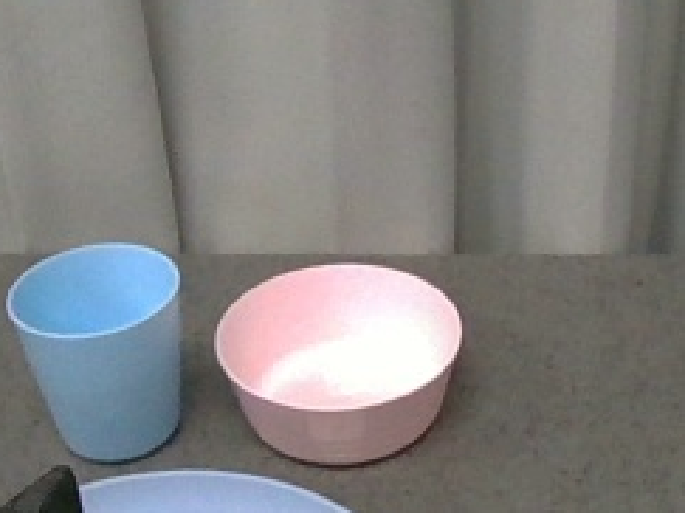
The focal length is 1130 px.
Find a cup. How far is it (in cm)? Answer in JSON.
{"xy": [97, 308], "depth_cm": 56.0}
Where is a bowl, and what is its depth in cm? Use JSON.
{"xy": [334, 350], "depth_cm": 60.9}
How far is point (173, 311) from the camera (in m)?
0.525
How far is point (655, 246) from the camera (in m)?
0.745
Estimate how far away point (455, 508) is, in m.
0.509
